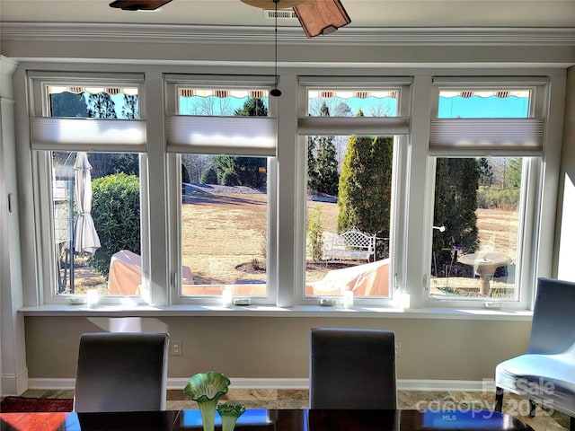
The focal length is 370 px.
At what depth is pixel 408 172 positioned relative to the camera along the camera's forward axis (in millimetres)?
2830

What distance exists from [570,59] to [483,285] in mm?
1721

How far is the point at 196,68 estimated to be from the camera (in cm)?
273

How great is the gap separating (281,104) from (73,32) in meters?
1.50

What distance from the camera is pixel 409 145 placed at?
110 inches

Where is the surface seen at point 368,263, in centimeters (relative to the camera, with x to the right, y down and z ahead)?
(65, 38, 298)

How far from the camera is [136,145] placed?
278cm

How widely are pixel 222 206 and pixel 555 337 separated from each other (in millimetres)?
2454

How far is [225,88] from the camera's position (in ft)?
9.30

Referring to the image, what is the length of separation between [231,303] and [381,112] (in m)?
1.87

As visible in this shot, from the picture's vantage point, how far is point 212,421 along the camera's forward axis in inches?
46.6

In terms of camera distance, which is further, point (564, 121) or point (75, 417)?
point (564, 121)

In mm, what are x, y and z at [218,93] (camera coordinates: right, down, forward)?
(-522, -924, 2840)

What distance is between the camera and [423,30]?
2.53 metres

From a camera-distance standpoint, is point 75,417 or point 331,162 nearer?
point 75,417

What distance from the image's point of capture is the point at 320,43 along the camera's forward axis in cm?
262

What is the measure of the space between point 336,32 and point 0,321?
315 centimetres

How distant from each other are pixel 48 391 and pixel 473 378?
128 inches

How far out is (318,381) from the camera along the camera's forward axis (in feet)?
5.49

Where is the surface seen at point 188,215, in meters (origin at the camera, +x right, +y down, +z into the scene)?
(-0.78, 0.00, 2.92)
